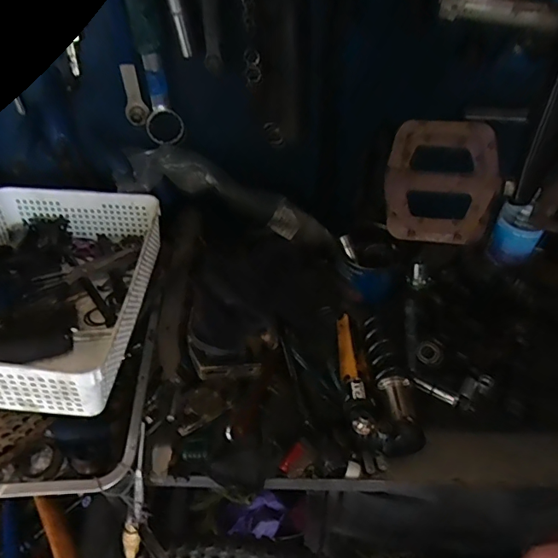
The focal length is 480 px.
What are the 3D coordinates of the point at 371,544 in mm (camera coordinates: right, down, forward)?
(148, 425, 767)

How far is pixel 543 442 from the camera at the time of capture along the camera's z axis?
1.970ft

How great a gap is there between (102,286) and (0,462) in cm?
24.5

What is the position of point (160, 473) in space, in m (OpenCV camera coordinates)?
(-0.138, 0.227, 0.562)

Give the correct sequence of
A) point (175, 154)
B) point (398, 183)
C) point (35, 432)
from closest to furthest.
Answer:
point (398, 183) → point (35, 432) → point (175, 154)

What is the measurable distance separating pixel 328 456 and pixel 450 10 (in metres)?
0.47

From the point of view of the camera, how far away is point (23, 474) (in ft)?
1.70

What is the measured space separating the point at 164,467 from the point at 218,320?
18.4 centimetres

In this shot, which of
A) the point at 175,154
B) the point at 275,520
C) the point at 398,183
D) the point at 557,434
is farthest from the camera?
the point at 275,520

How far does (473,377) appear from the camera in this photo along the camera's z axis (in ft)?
2.15

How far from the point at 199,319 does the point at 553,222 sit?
1.416ft

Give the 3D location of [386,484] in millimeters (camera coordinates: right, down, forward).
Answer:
(126, 242, 565)

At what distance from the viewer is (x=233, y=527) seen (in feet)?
3.40

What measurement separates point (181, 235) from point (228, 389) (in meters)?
0.23

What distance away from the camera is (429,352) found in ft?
2.26

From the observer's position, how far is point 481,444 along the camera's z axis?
0.60m

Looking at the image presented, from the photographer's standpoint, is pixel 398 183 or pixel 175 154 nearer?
pixel 398 183

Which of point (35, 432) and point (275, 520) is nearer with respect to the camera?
point (35, 432)

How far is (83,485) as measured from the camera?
1.558 feet

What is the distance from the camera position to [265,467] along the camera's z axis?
0.55 metres

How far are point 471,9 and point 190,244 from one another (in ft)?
1.46

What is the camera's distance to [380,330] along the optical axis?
0.69 meters
